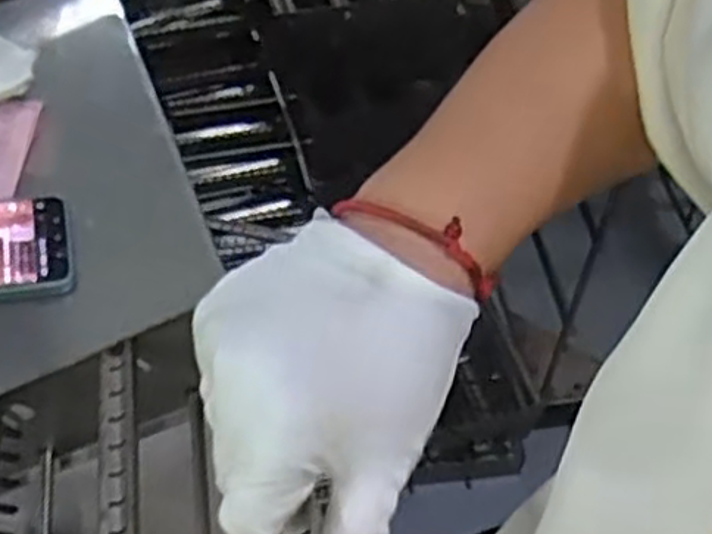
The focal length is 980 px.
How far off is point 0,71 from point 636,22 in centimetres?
45.7

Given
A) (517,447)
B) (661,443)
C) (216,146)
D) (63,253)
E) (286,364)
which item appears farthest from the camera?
(517,447)

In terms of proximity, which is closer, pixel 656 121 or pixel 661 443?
pixel 661 443

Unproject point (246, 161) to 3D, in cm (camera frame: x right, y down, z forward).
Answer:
(-14.2, -13.6, 126.5)

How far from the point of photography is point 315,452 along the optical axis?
12.13 inches

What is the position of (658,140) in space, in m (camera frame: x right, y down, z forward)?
(0.113, -0.047, 0.373)

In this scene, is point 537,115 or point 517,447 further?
point 517,447

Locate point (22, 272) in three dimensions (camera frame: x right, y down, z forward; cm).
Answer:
(-20.2, 0.4, 58.6)

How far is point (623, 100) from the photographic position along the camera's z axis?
14.95 inches

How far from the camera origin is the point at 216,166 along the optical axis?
4.123 ft

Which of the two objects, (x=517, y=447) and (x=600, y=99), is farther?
(x=517, y=447)

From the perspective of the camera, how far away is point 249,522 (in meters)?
0.31

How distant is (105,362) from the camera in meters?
0.41

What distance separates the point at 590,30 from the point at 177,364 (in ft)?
0.71

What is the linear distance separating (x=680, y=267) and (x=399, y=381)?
96 mm

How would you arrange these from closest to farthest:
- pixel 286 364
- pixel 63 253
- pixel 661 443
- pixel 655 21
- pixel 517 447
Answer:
pixel 661 443, pixel 286 364, pixel 655 21, pixel 63 253, pixel 517 447

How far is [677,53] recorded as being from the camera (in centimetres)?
35.2

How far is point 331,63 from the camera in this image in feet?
4.26

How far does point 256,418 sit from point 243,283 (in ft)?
0.19

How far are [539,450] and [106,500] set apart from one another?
1.26 metres

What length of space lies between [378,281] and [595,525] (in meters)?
0.10

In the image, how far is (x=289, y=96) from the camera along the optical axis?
1274mm

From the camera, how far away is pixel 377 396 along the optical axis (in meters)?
0.31
